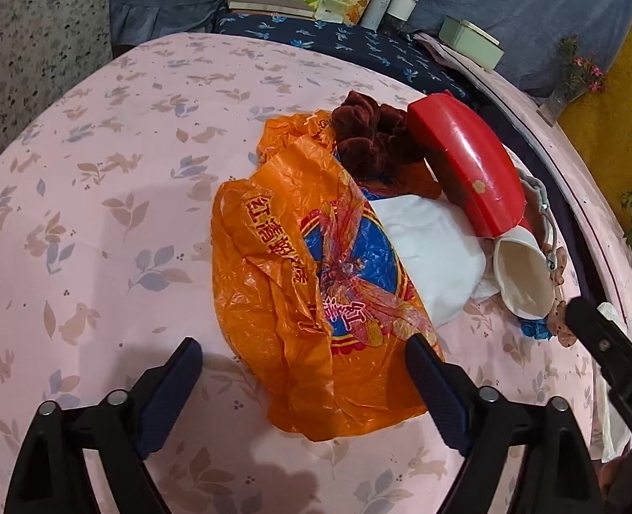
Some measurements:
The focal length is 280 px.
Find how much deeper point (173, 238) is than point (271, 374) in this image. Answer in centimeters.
about 2.7 centimetres
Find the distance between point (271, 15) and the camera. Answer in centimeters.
about 48.6 centimetres
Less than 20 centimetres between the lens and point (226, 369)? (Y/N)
Y
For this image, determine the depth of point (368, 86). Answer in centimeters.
about 29.9 centimetres
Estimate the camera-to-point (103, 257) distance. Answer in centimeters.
about 12.2 centimetres
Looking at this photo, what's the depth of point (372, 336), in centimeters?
about 12.2 centimetres
